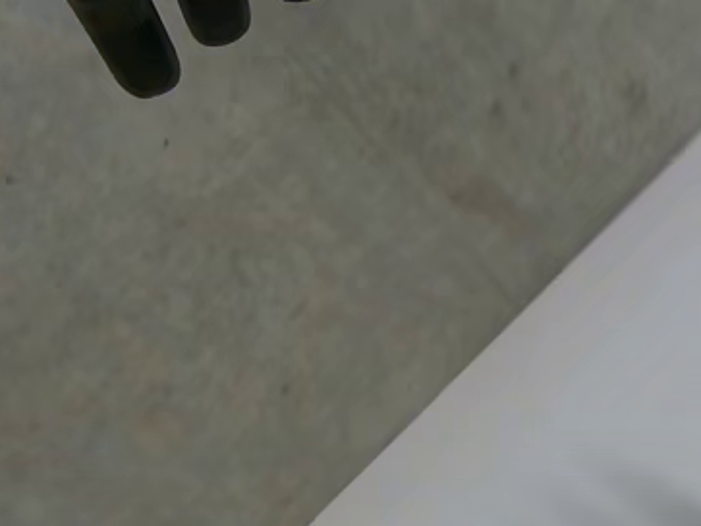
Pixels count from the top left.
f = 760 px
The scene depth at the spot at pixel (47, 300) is 639 millimetres.
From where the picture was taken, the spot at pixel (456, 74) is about 674 millimetres away.
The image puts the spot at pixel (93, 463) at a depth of 648 millimetres.
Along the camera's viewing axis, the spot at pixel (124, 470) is 651 millimetres out.
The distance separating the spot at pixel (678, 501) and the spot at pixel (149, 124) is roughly 501 millimetres.
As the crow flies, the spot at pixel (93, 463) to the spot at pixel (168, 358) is 103 millimetres.
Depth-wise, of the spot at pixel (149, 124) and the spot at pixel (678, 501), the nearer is the spot at pixel (678, 501).
